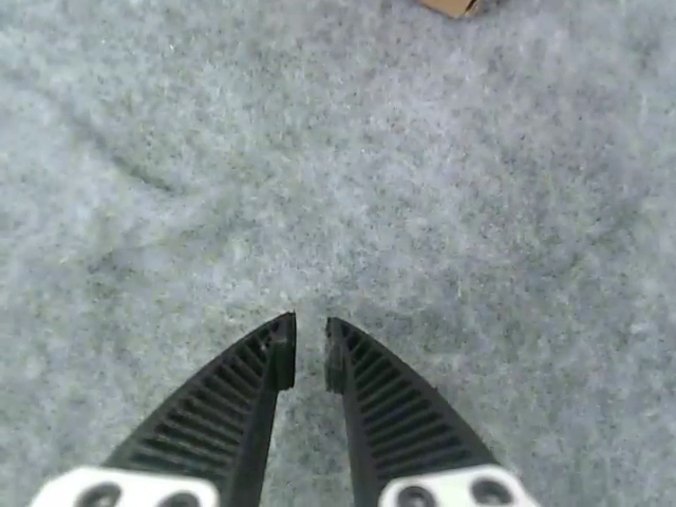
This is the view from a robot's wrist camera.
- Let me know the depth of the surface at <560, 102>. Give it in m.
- about 0.158 metres
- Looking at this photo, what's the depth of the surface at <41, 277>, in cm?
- about 13.3 centimetres
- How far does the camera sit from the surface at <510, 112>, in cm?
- about 15.5 centimetres
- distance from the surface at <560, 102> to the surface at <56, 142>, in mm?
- about 156 millimetres
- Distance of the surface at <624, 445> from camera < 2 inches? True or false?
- false
